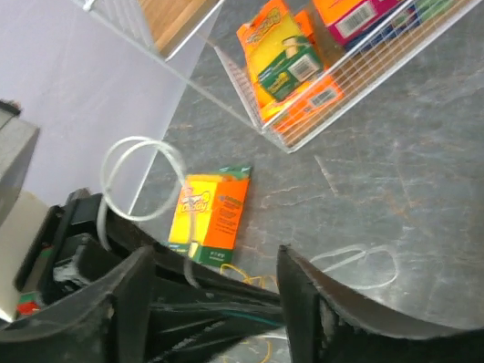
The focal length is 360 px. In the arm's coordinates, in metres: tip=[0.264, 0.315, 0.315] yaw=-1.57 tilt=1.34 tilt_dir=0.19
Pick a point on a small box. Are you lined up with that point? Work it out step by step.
Small box: at (214, 196)
Spot straight below the gripper: (404, 314)
Error right in the image ≈ -0.193 m
Error up in the image ≈ 0.168 m
Image right, in the arm's axes = (cos(yaw), sin(yaw)) = (cos(-1.57), sin(-1.57)) = (0.001, -1.000)
Image up, in the arm's axes = (-sin(yaw), cos(yaw)) = (1.000, 0.001)
Move = error right × image right + error up × image up = -0.193 × (0.001, -1.000) + 0.168 × (1.000, 0.001) = (0.168, 0.193) m
Target = tip + move = (0.264, 0.315) + (0.168, 0.193) = (0.432, 0.508) m
Length of the move = √(0.168² + 0.193²) = 0.256 m
Lined up (within 0.02 m)? 0.256 ≥ 0.02, so no
